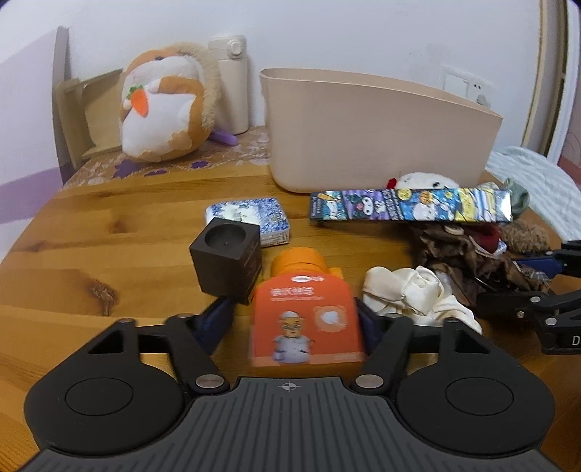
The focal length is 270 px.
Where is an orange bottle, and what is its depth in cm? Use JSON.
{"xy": [305, 308], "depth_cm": 11.7}
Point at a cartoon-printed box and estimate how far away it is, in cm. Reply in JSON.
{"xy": [410, 207], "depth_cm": 18.7}
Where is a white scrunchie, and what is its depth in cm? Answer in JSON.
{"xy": [414, 290], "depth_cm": 13.4}
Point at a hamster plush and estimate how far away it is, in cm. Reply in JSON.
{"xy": [167, 105], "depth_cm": 28.3}
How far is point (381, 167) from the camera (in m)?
0.25
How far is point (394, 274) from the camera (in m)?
0.15
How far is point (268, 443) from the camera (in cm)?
4.1
